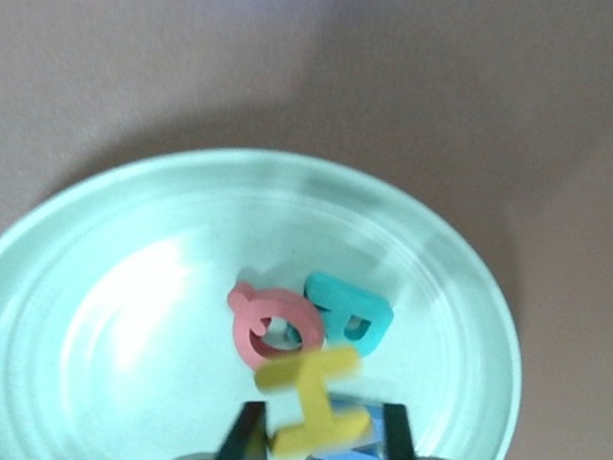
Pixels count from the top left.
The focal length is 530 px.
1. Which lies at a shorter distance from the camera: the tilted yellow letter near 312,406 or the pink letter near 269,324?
The tilted yellow letter
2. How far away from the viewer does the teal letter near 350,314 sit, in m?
0.187 m
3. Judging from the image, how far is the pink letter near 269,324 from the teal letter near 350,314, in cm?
2.9 cm
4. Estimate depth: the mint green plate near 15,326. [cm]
18.4 cm
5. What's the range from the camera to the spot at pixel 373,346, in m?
0.191 m
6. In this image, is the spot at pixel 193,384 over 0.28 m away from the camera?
No
